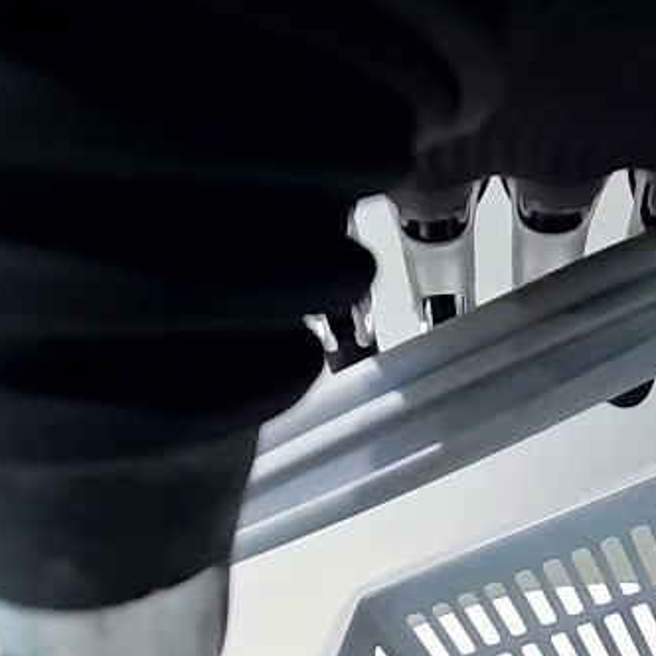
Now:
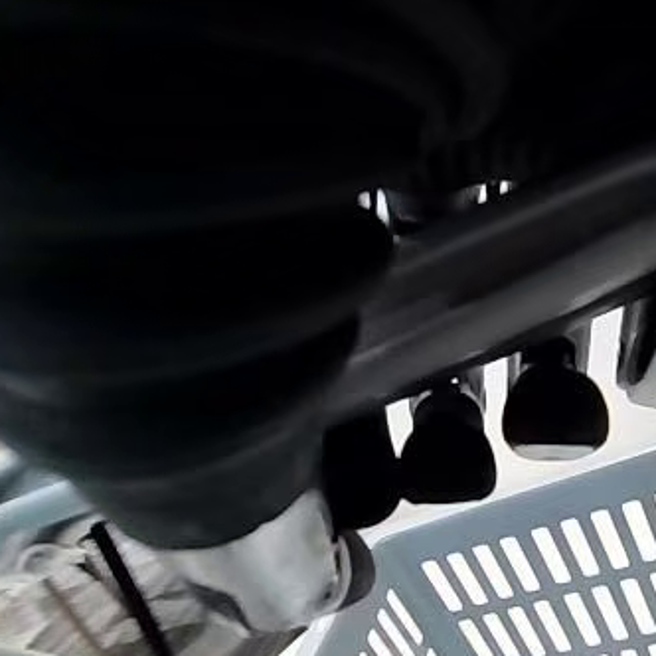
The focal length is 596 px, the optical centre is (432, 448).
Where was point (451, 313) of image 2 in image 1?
moved
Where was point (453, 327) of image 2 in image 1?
moved
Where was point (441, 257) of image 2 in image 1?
moved
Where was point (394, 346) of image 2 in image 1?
moved
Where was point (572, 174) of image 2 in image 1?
moved
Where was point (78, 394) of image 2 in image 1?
on the gripper
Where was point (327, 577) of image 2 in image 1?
on the gripper
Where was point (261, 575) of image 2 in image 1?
on the gripper
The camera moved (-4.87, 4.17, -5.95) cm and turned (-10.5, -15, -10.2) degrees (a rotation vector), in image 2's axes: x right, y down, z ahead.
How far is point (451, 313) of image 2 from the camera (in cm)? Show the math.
In image 1: it moved, so can't triangulate
Estimated depth ≈ 7.1 cm
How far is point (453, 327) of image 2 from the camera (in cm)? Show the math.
In image 1: it moved, so can't triangulate
Estimated depth ≈ 7.2 cm
